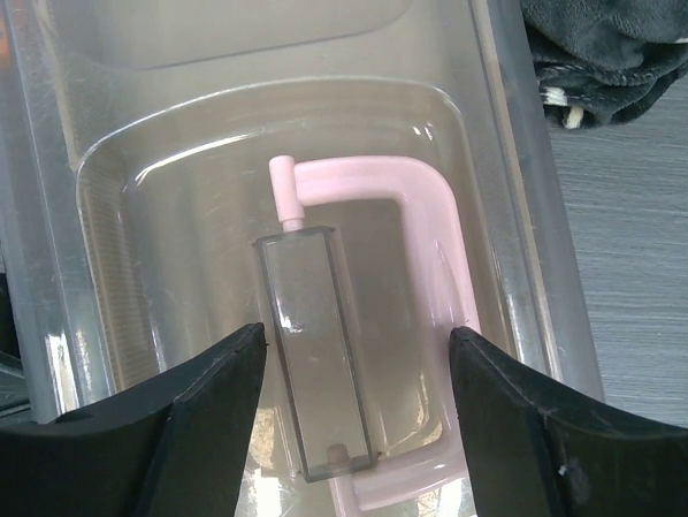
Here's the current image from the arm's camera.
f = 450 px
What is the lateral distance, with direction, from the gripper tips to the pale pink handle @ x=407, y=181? The left/right gap between the gripper fingers and the pale pink handle @ x=407, y=181 measures 1.6cm to the right.
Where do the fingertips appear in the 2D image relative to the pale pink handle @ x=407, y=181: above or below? The fingertips appear below the pale pink handle @ x=407, y=181 in the 2D image.
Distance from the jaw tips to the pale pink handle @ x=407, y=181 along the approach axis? To be level with the pale pink handle @ x=407, y=181, the gripper must still advance 2.8cm.
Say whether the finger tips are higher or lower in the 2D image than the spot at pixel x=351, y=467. The finger tips are higher in the 2D image.
